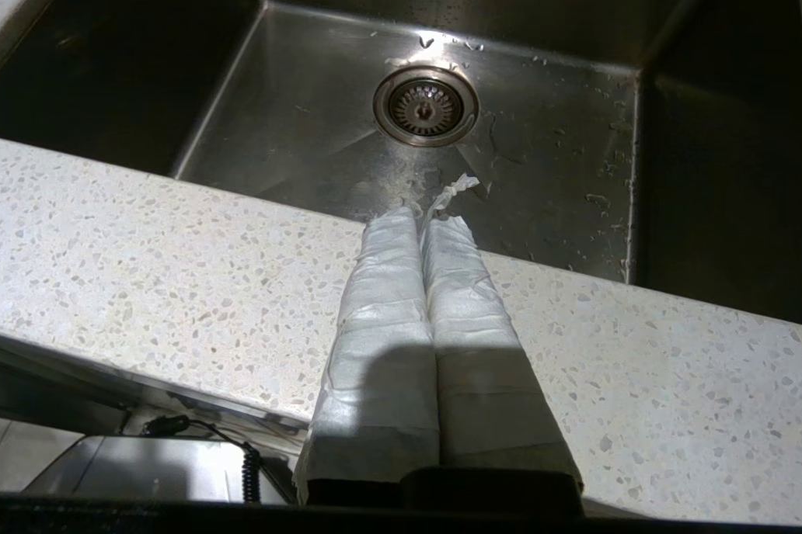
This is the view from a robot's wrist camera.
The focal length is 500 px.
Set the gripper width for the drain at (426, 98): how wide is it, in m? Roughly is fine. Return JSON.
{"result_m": 0.11}
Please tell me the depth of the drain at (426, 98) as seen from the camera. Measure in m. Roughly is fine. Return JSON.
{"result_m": 0.55}
